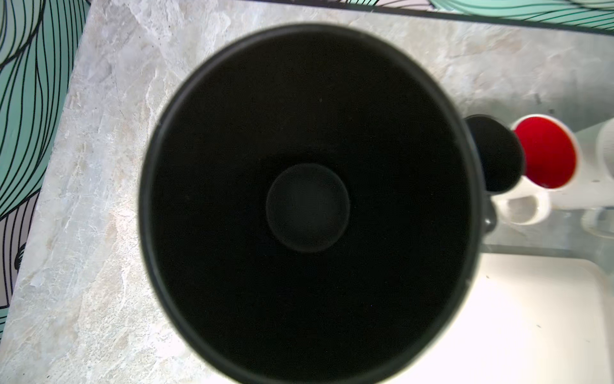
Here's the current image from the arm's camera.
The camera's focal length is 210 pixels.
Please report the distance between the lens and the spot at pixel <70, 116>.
30.9 cm
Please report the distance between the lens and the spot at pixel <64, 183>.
29.2 cm
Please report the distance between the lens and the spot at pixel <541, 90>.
35.0 cm
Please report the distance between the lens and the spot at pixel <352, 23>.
35.8 cm
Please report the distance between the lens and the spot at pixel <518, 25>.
37.7 cm
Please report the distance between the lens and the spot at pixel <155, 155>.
6.2 cm
